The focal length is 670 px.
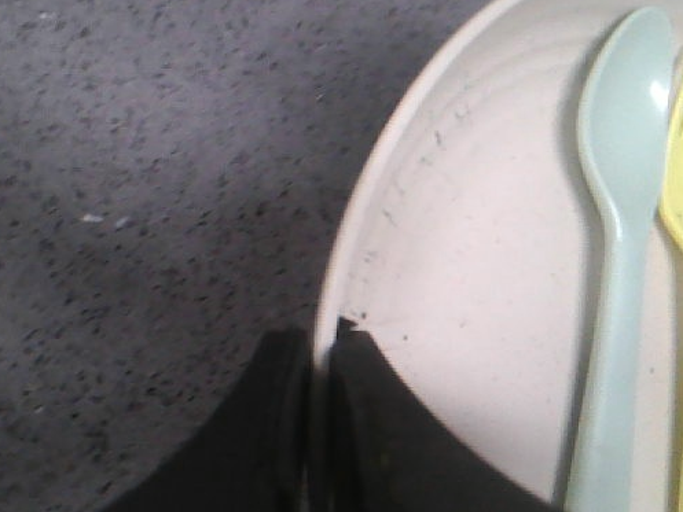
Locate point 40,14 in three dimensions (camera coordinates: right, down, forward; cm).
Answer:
(-9.1, -7.3, 19.8)

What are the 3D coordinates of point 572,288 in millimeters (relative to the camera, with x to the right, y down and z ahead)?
(61, 9, 183)

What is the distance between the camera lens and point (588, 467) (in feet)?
0.585

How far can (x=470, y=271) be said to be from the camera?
166 mm

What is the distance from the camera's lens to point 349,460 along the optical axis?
91 mm

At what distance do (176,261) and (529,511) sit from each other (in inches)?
6.11

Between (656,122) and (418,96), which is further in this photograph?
(656,122)

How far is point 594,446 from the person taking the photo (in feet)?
0.587

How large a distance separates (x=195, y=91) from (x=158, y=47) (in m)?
0.018

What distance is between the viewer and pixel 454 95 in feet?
0.519

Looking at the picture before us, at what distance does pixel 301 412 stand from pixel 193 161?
0.125 metres

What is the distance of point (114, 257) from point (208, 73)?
69 mm

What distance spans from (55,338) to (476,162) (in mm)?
124

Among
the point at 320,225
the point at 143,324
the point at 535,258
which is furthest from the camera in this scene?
the point at 320,225

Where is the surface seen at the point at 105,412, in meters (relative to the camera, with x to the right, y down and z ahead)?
(-0.066, 0.044, 0.190)

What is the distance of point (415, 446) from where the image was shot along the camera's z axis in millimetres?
82

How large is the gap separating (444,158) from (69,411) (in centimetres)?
12.2

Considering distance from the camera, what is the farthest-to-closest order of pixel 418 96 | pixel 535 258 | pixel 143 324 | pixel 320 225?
pixel 320 225 → pixel 143 324 → pixel 535 258 → pixel 418 96

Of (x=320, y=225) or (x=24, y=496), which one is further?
(x=320, y=225)

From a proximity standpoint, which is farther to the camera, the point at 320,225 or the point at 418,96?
the point at 320,225

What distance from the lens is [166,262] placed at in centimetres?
20.4

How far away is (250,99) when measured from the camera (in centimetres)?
22.5

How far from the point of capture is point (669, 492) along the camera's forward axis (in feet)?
0.647
